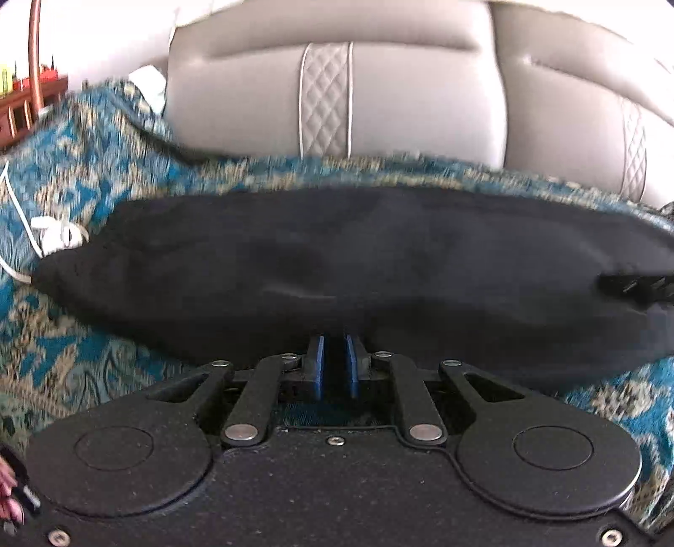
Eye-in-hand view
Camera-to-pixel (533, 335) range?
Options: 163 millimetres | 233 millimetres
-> 163 millimetres
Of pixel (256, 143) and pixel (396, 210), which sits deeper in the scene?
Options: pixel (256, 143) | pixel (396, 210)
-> pixel (256, 143)
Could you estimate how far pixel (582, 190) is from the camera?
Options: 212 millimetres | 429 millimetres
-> 429 millimetres
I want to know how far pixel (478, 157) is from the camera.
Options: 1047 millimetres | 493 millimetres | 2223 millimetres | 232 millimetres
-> 493 millimetres
